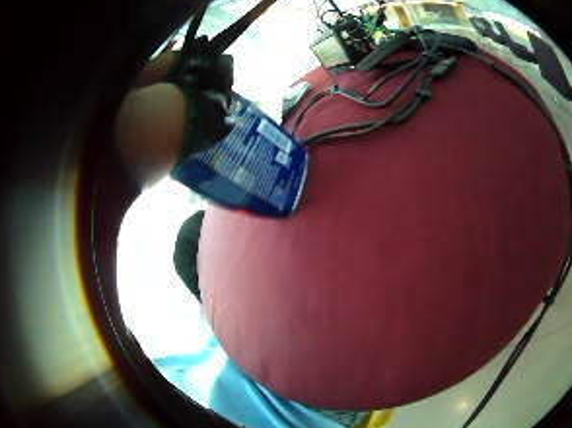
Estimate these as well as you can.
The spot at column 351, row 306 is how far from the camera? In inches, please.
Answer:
3.1 in.
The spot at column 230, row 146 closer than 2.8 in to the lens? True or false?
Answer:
False.
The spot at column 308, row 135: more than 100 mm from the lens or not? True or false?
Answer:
True.
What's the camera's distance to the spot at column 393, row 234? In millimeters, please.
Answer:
70 mm.
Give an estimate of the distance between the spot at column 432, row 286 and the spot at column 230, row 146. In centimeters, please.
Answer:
14.9 cm.
